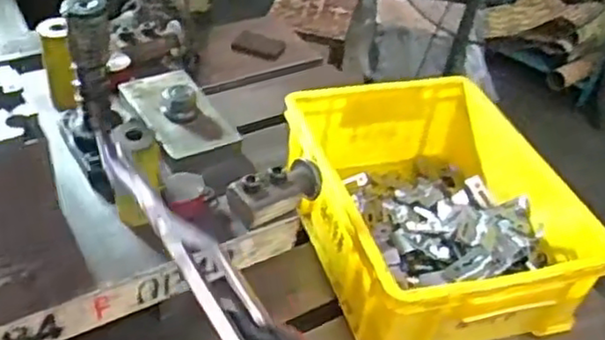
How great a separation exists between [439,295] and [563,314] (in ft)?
0.671

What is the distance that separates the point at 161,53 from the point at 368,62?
1.739 metres

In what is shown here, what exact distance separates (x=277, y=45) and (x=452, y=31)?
0.952m

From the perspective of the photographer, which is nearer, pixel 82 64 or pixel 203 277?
pixel 203 277

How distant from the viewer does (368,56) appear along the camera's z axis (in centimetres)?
249.1

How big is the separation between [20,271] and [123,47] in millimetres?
348

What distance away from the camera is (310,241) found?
2.702ft

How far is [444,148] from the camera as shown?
38.51 inches

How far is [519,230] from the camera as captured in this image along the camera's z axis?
785 mm

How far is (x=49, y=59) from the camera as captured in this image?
737 mm

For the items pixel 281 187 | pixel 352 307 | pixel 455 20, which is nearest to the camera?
pixel 281 187

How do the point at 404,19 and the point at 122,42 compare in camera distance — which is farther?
the point at 404,19

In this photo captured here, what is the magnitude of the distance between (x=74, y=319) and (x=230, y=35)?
2.313 feet

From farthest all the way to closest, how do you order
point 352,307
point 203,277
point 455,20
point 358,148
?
point 455,20 → point 358,148 → point 352,307 → point 203,277

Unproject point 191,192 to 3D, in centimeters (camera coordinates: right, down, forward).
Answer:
(-10.6, 2.2, 63.7)

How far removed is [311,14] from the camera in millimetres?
2016

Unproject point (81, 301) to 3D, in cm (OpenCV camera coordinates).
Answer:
(-19.4, 11.6, 57.7)

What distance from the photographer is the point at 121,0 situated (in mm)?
1021

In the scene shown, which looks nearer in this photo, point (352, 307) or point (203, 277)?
point (203, 277)

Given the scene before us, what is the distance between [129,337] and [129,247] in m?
0.117

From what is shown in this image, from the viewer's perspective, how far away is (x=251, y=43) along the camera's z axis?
1.154 metres

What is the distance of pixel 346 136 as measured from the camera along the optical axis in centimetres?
91.3

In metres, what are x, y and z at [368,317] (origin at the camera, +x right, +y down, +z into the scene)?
(0.068, 0.152, 0.690)
